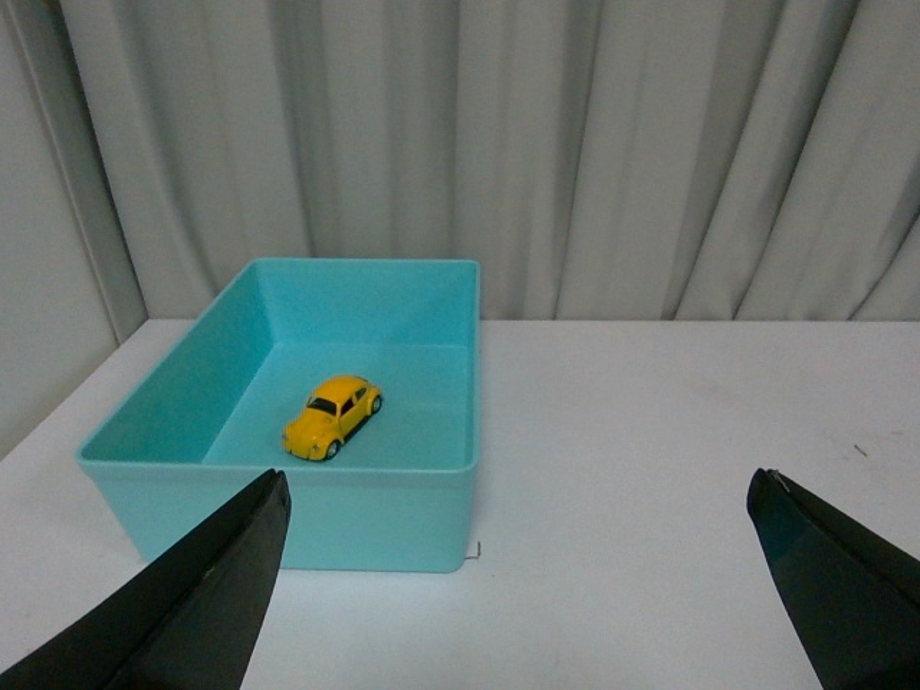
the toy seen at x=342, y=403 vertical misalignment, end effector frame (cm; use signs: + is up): -19.8
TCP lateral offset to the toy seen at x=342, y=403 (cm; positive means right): -10.3
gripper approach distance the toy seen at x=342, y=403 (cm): 30.5
